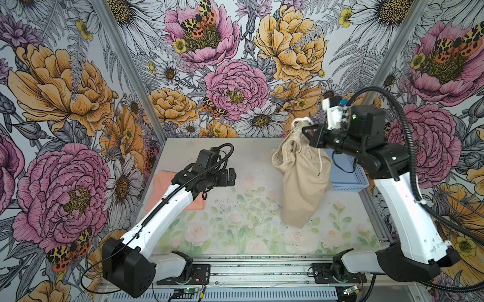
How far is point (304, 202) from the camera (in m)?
0.787
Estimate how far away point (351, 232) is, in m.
0.862
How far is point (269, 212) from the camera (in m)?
0.928
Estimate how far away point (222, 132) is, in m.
1.238
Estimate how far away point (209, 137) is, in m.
1.276
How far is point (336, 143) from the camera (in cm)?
50.0
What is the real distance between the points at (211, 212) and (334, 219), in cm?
58.6
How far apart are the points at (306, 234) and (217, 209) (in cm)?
42.6
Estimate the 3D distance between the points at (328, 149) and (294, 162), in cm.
17.1
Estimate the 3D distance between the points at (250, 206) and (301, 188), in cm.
30.8
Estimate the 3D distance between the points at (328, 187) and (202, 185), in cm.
60.4
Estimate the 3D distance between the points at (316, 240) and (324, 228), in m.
0.068
